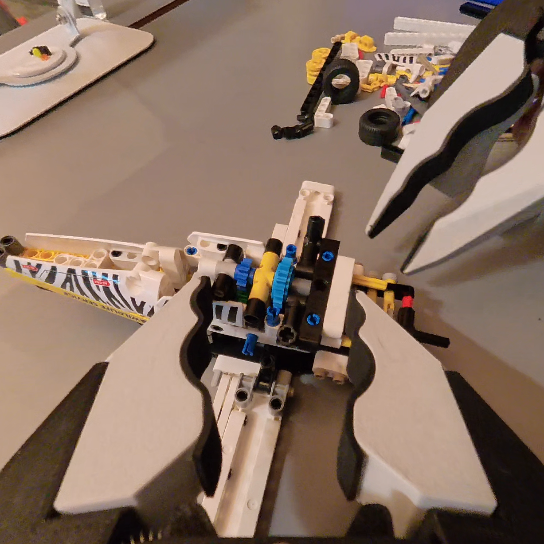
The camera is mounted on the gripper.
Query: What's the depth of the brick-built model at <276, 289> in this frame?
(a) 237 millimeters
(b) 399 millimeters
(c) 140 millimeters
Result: c
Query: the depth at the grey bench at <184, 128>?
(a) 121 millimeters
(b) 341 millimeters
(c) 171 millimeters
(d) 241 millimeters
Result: b
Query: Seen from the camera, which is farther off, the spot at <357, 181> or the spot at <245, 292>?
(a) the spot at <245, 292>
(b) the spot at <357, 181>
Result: b
